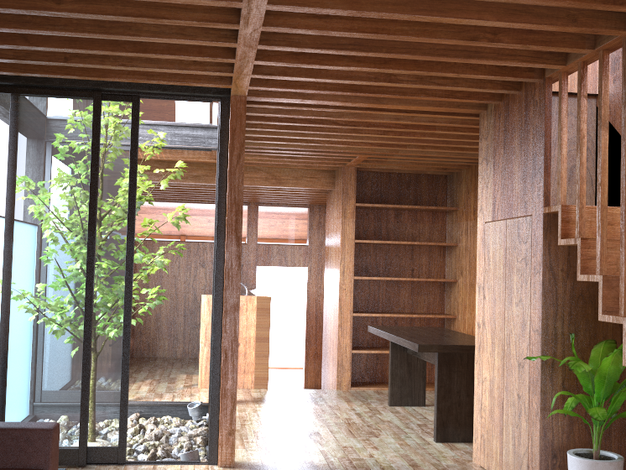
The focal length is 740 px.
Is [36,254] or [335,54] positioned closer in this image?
[335,54]

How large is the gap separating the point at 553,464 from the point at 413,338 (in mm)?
1888

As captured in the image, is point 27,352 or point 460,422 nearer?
point 27,352

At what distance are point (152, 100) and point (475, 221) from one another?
3.30m

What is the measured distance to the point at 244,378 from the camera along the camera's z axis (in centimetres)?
749

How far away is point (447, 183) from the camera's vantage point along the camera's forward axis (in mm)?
8253

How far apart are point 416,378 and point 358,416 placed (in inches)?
32.3

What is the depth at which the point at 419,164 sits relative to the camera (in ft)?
24.5

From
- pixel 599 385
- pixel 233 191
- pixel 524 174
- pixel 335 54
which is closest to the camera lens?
pixel 599 385

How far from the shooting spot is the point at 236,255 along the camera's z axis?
4603 millimetres

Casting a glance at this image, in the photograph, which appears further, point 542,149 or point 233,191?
point 233,191

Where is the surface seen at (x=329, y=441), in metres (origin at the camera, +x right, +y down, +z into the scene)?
(0.12, 1.48, 5.33)

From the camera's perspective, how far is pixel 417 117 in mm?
5331

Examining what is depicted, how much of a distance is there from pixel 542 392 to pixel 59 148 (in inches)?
123

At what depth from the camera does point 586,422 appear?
141 inches

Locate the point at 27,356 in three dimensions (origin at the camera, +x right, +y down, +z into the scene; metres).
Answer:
(-1.71, 0.73, 4.44)

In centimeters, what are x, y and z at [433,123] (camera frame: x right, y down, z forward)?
(86, -80, 535)

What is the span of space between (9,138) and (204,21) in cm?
185

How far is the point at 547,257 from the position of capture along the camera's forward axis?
3.98m

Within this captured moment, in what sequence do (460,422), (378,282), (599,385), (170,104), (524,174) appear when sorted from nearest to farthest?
1. (599,385)
2. (524,174)
3. (460,422)
4. (170,104)
5. (378,282)

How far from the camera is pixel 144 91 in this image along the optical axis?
4.61 m

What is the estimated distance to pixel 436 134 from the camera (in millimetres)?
5928

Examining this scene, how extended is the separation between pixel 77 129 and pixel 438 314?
4.65m
